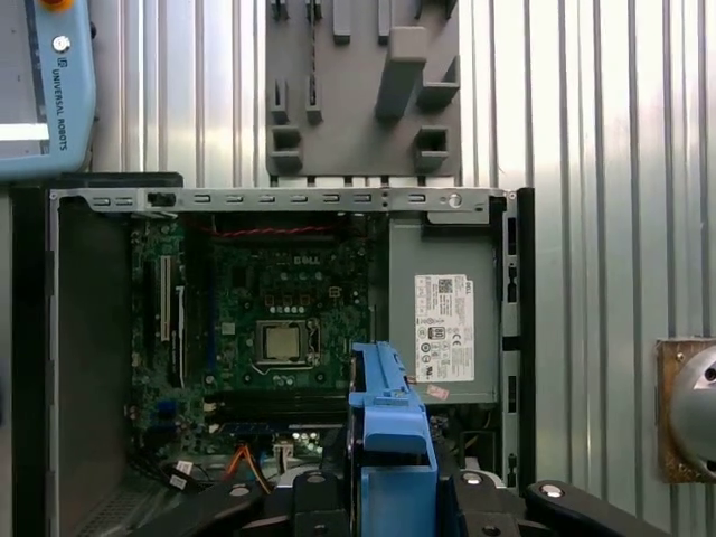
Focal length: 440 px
The motherboard measures ten inches across.
